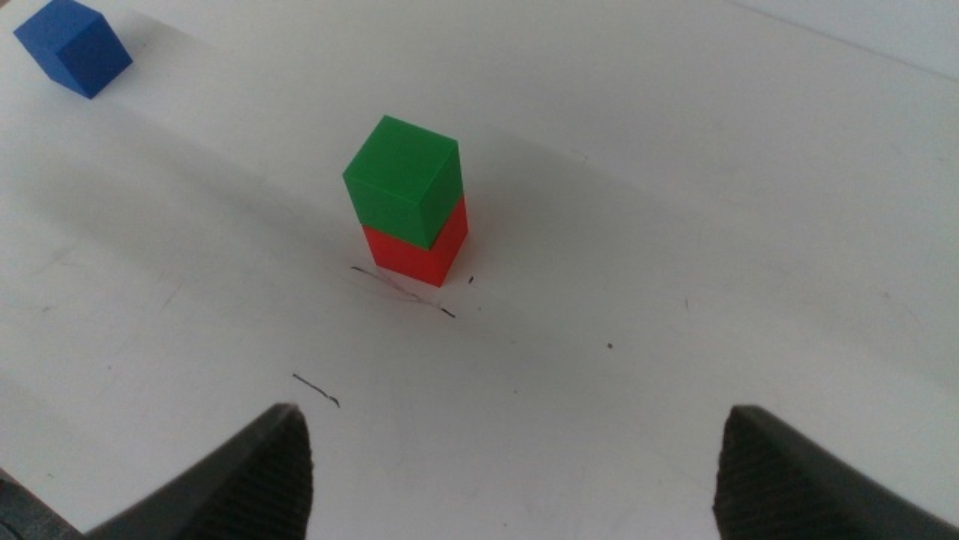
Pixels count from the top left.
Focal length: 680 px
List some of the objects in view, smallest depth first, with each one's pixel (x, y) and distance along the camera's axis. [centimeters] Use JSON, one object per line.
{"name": "green cube", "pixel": [403, 183], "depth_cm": 37.6}
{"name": "red cube", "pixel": [430, 266], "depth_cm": 44.0}
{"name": "blue cube", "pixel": [71, 41], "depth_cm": 54.5}

